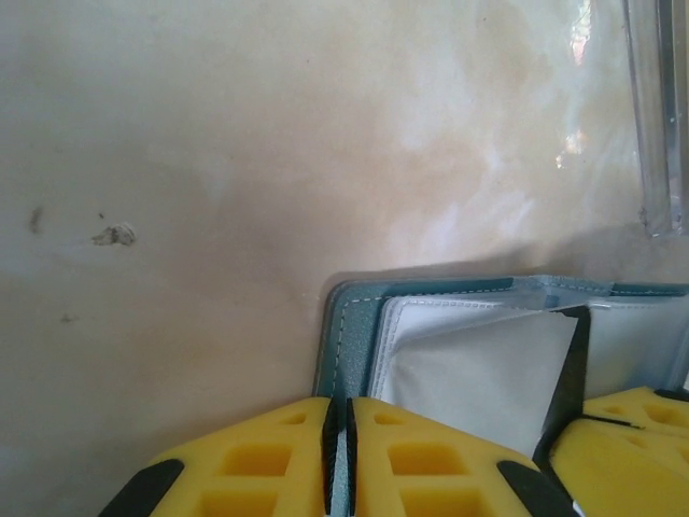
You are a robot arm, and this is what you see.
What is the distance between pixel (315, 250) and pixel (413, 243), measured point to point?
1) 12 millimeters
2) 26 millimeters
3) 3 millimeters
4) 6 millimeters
2
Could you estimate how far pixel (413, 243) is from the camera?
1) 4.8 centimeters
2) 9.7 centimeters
2
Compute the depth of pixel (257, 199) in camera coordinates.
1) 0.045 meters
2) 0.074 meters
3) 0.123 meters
2
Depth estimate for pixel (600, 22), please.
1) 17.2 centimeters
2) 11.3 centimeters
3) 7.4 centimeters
2
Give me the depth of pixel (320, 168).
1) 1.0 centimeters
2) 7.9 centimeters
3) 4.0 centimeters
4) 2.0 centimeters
2
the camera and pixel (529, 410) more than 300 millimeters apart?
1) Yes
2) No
2
